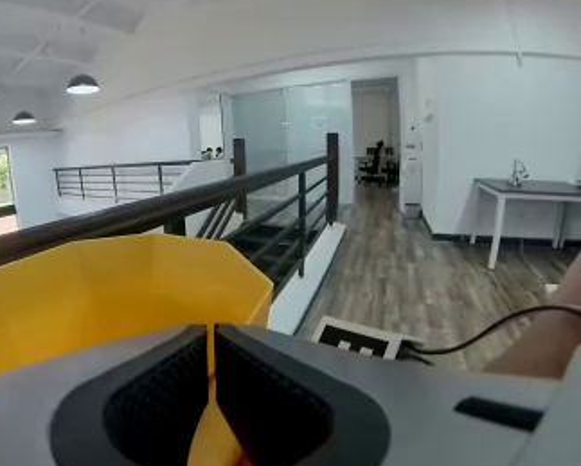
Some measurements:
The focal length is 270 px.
Input: I'd like the distance from the camera to the spot at [236, 49]. Use a full sentence.
Output: The z-distance from the camera to the spot at [236, 49] is 10.6 ft.
Input: Could you estimate how far the spot at [65, 53] is from the camera? Use a full sentence.
Output: The z-distance from the camera to the spot at [65, 53] is 9.2 ft.
Input: Checking: how far is the spot at [261, 60] from my camera right now? Tell me briefly.
Output: The scene depth at the spot at [261, 60] is 10.8 ft.
Input: Could you check which is nearer to the camera, the spot at [146, 18] or the spot at [85, 279]? Use a full sentence.
Output: Measured from the camera, the closer of the spot at [146, 18] and the spot at [85, 279] is the spot at [85, 279].
Input: The spot at [261, 60] is how far from the spot at [146, 18]? Use a full sentence.
Output: The distance from the spot at [146, 18] to the spot at [261, 60] is 6.7 ft.
Input: Estimate the distance from the camera to the spot at [80, 15]. Use a full sentence.
Output: The spot at [80, 15] lies at roughly 7.1 ft from the camera.
